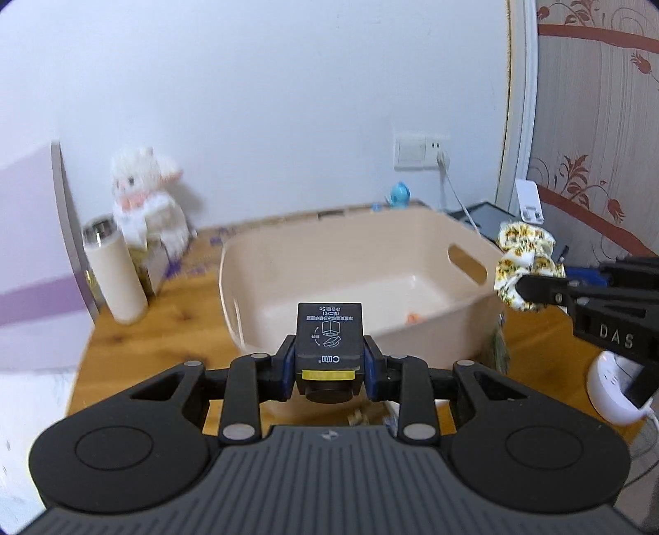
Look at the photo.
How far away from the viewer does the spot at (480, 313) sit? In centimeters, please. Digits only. 26.6
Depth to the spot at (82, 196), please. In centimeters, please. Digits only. 51.8
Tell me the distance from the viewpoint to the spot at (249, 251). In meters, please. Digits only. 0.367
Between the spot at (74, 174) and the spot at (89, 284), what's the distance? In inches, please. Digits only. 11.6
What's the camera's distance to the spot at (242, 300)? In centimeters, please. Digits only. 36.9
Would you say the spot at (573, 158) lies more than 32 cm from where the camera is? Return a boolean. True
